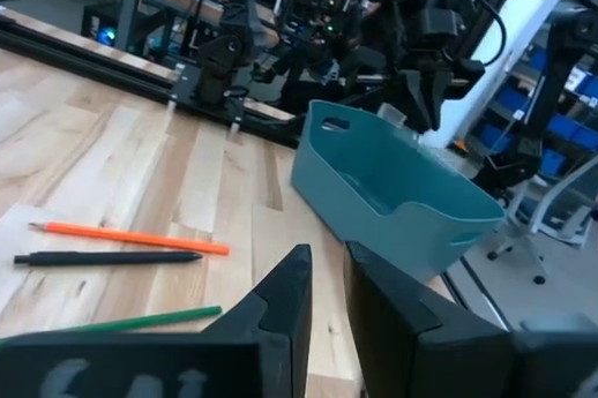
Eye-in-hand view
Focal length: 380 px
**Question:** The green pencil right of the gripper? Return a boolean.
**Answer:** false

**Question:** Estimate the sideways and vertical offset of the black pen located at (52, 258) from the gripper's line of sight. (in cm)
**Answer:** left: 19.6 centimeters, then down: 9.1 centimeters

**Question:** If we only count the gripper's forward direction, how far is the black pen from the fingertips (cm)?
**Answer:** about 15.6 centimeters

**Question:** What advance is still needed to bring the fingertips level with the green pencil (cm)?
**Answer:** about 14.3 centimeters

